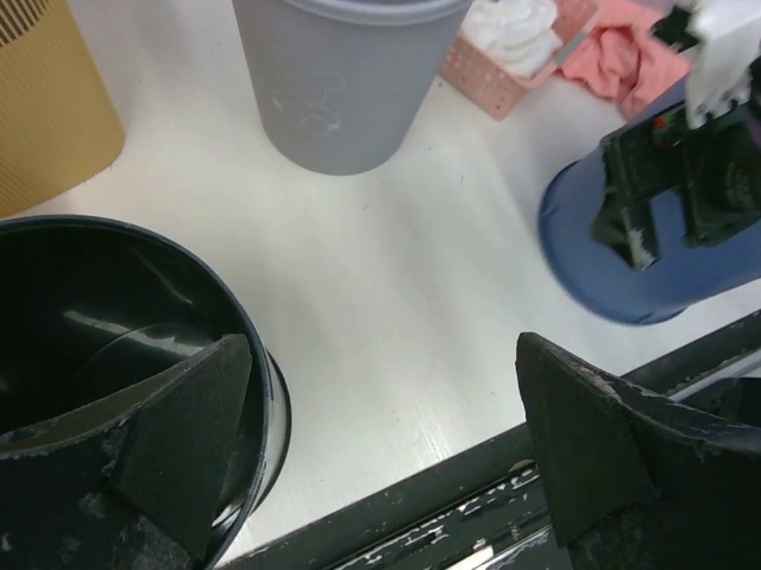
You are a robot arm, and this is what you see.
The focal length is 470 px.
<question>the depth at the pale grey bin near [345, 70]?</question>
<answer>15.2 inches</answer>
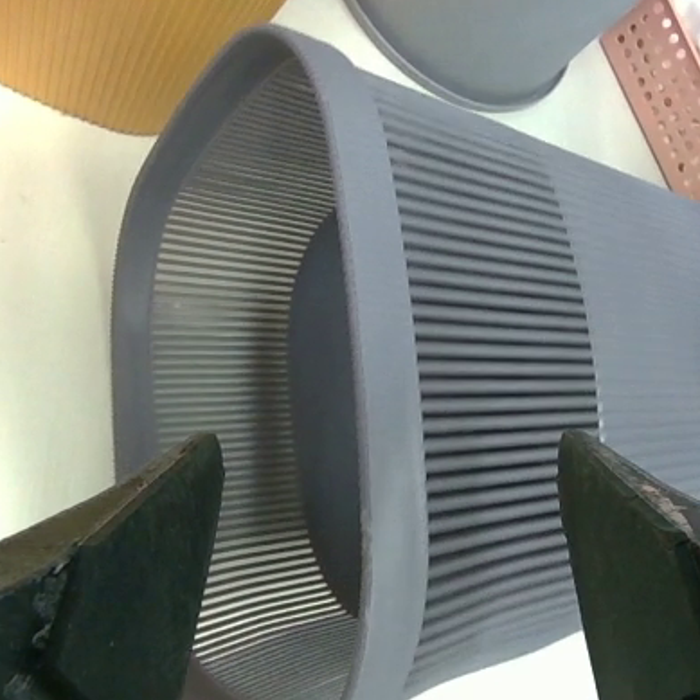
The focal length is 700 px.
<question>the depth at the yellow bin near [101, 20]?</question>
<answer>12.8 inches</answer>
